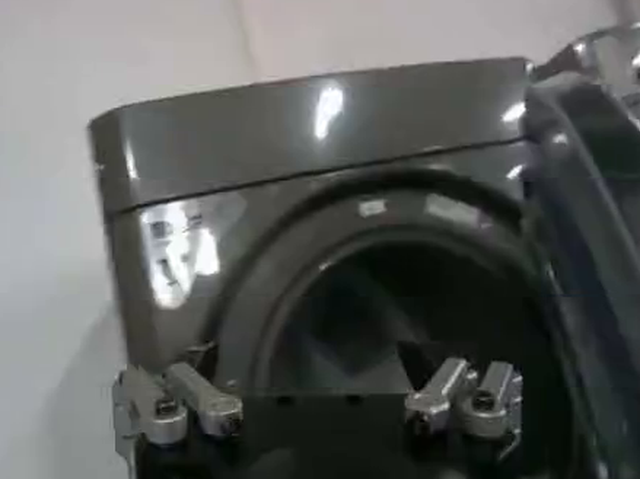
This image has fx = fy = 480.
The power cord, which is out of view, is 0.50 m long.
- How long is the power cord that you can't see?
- 0.50 m
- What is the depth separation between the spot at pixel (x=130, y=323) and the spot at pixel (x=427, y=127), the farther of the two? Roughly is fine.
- Around 12 cm
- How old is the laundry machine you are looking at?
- I can't tell its age from the photo.
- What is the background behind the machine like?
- A plain, pale surface
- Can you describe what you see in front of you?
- I see a glossy dark grey front-loading laundry machine with a round opening, and its door appears to be swung open on the right. Silver gripper fingers show at the bottom of the view, and bright lights reflect off the machine's surface. The area behind it is pale and plain.
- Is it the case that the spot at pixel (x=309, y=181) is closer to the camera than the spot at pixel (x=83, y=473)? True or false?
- True
